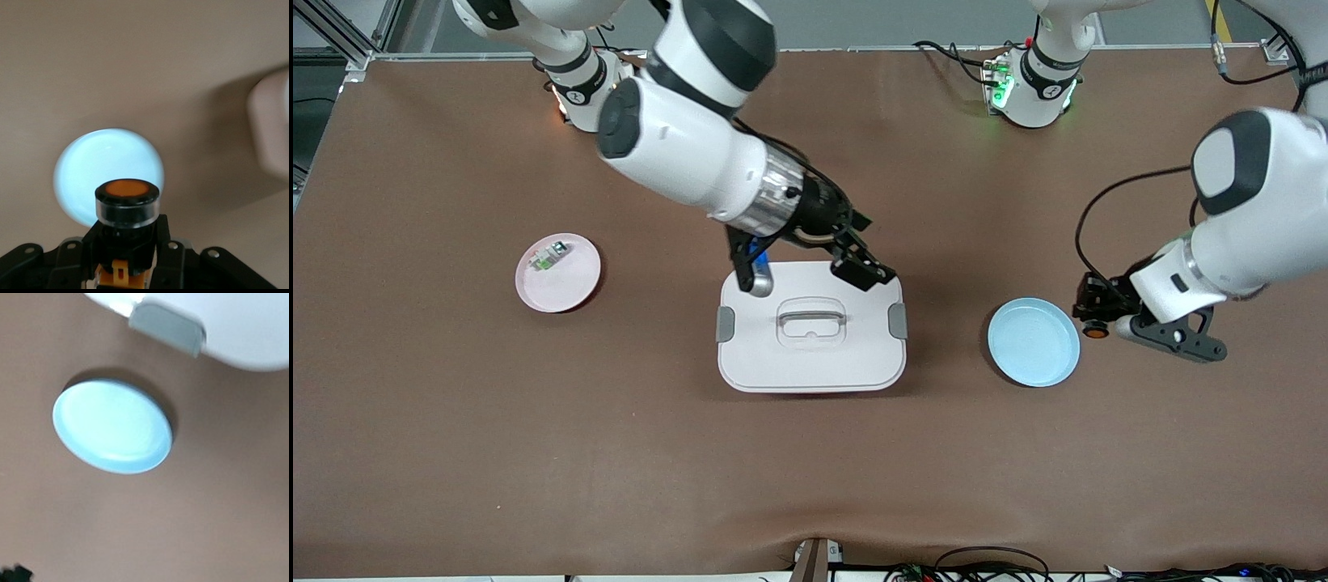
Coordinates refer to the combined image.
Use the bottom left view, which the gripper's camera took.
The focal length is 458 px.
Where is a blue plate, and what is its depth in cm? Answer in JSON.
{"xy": [112, 427], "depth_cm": 70.5}
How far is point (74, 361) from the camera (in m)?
0.64
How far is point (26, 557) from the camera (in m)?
1.13
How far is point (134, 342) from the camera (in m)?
0.59
